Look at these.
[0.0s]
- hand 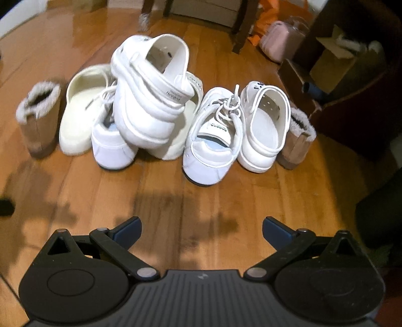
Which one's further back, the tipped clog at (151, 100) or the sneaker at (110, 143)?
The sneaker is deeper.

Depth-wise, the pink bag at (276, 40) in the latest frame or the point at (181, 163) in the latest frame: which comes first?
The point at (181, 163) in the latest frame is nearer the lens.

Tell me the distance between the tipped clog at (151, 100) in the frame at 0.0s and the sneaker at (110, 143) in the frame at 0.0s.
It comes to 0.089m.

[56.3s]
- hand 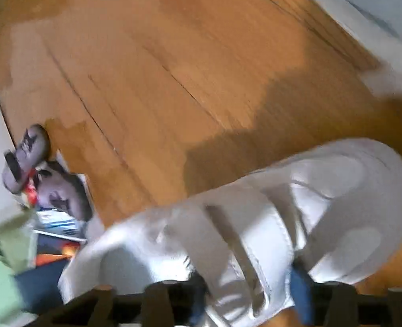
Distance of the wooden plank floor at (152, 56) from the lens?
Close to 0.323m.

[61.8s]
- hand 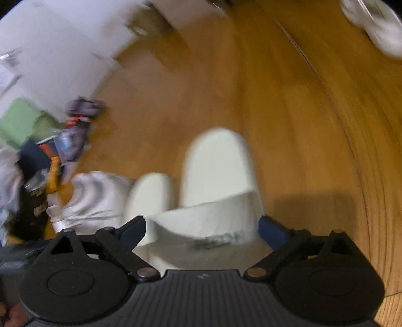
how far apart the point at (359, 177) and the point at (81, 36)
Estimated: 2.141m.

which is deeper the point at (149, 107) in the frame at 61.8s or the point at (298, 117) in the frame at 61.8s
The farther one is the point at (149, 107) in the frame at 61.8s.

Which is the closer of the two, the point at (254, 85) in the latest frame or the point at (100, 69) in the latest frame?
Looks like the point at (254, 85) in the latest frame.

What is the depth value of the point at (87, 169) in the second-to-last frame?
Close to 0.614m.

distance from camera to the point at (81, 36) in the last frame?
Around 1.166m.

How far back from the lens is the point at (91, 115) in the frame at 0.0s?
It's roughly 0.274m from the lens.

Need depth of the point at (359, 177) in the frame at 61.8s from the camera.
Looks like 0.145m.

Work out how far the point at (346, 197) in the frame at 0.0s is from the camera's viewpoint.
0.431m.

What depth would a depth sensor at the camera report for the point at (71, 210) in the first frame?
0.234m.

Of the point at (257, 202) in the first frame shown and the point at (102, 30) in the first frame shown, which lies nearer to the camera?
The point at (257, 202) in the first frame shown.

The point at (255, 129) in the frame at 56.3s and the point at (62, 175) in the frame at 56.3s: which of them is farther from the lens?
The farther one is the point at (62, 175) in the frame at 56.3s.

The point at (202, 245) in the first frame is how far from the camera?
Maybe 0.269m.

